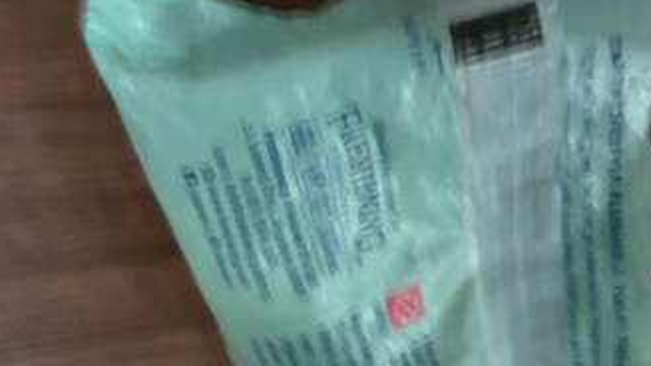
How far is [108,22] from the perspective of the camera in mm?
79

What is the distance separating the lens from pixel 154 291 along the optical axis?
10.5 cm

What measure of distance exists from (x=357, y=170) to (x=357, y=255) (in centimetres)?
1.1

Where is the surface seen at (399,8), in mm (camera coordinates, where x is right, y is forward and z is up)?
(9, 82, 22)

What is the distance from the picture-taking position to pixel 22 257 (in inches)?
3.84

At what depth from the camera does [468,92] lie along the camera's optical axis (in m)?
0.080

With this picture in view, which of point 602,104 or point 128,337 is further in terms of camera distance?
point 128,337

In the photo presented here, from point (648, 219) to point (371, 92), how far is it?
42 mm

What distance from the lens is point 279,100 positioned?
0.078 m

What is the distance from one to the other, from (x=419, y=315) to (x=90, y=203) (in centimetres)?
5.2

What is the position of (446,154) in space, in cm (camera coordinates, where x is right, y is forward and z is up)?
(1.5, 8.2, 0.4)

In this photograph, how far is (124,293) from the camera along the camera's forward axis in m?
0.103

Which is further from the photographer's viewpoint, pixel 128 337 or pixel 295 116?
pixel 128 337

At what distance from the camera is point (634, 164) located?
0.277 feet

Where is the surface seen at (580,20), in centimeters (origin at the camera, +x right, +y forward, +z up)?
(3.1, 7.9, 2.0)

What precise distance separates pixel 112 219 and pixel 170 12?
0.115ft

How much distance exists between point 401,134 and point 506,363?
37 mm

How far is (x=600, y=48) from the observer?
8.0 centimetres

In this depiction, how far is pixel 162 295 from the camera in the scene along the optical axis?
0.105 m

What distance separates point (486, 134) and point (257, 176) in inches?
1.15
